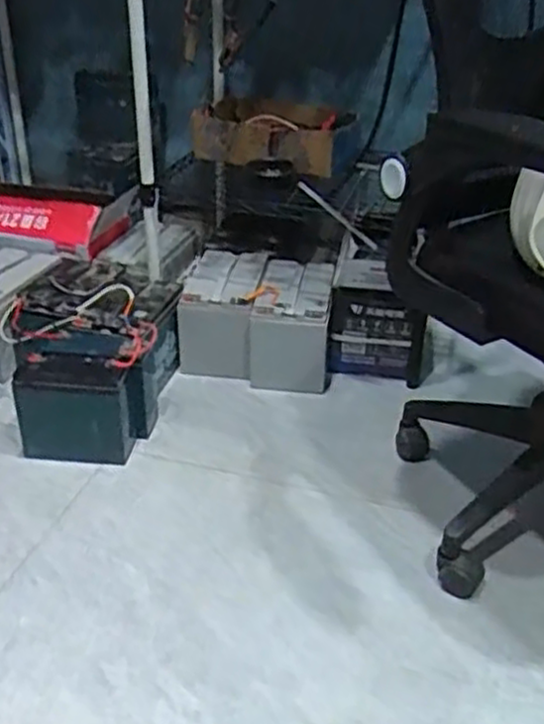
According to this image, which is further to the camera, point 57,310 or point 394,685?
point 57,310

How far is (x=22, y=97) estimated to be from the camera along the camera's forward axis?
1957 millimetres

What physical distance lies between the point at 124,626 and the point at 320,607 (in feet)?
0.89

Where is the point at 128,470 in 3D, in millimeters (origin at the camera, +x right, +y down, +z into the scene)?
(-252, 190, 1331)

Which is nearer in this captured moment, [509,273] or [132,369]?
[509,273]

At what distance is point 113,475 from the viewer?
1322 mm

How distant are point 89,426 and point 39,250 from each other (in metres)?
0.52

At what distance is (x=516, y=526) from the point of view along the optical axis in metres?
1.16

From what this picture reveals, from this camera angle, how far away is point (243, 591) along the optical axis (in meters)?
1.10

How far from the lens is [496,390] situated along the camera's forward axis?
1598 millimetres

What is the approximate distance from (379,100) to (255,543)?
41.49 inches

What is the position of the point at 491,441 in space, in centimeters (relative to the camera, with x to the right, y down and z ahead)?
(35.7, 12.8, 121.6)

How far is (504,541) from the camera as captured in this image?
1.15m

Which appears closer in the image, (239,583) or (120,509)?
(239,583)

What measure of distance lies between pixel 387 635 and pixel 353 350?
2.165 ft

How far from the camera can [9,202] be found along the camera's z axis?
1.70 metres

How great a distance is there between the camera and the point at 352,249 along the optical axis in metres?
1.42

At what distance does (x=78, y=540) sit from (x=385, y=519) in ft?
1.58

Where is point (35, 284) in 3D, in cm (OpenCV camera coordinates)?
(-48.2, -15.8, 153.4)

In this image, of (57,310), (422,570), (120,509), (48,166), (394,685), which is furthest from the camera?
(48,166)

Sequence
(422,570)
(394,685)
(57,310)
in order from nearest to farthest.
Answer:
(394,685) → (422,570) → (57,310)

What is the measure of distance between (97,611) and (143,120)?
0.94 m

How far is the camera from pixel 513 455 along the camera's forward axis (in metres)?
1.19
